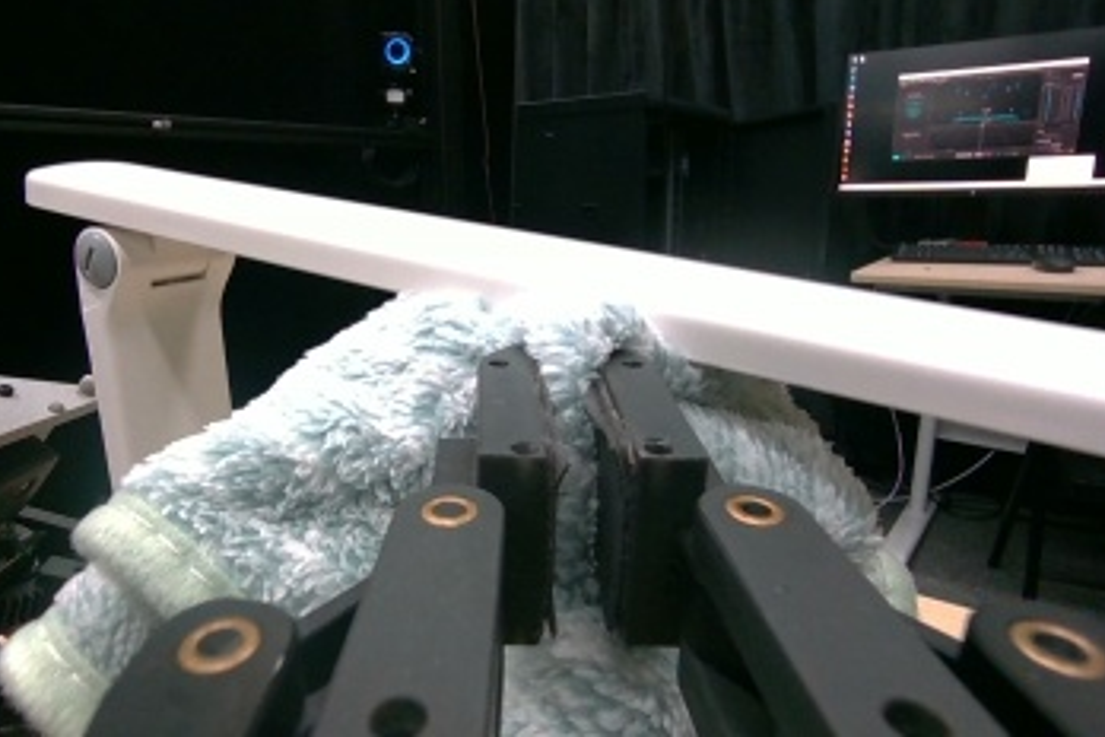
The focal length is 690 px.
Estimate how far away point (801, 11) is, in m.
2.048
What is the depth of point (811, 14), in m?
2.030
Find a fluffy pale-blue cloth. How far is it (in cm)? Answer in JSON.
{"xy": [249, 516], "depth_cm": 9.2}
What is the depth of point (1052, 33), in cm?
155.1
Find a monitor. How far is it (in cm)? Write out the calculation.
Position in the image: (1020, 109)
Opposite edges: (1002, 39), (1004, 188)
Size in pixels = sqrt((1004 - 1002)**2 + (188 - 39)**2) = 149 px
Real size ~ 34.5 cm
Distance = focal length * real size / size in pixels = 690 * 34.5 / 149 = 159.8 cm
